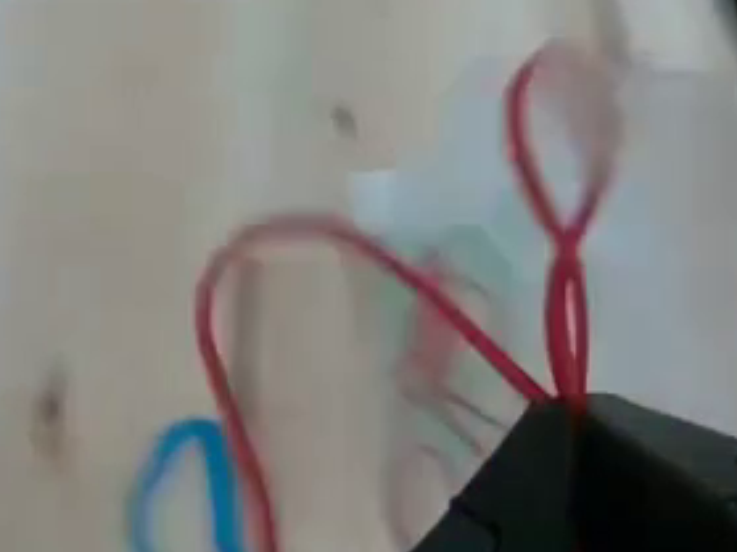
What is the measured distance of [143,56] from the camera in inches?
11.67

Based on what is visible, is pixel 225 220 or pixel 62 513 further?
pixel 225 220

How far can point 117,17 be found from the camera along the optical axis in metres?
0.295

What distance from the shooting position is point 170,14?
30.3 cm

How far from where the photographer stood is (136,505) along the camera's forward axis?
0.888 feet

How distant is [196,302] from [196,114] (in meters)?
0.064

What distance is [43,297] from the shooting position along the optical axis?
270mm

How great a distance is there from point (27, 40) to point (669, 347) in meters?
0.289

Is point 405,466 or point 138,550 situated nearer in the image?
point 138,550

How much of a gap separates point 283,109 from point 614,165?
0.164m

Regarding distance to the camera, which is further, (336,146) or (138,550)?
(336,146)

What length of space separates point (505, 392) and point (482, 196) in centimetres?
8.1

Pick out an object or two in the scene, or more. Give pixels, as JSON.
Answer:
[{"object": "red rubber band", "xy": [563, 289]}]

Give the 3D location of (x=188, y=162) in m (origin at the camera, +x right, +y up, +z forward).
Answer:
(-0.059, 0.038, 0.297)

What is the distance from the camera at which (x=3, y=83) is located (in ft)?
0.904

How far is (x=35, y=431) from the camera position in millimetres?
262

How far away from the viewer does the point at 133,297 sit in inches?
11.08

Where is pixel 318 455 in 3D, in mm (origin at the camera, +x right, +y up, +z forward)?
(-16, -62, 300)
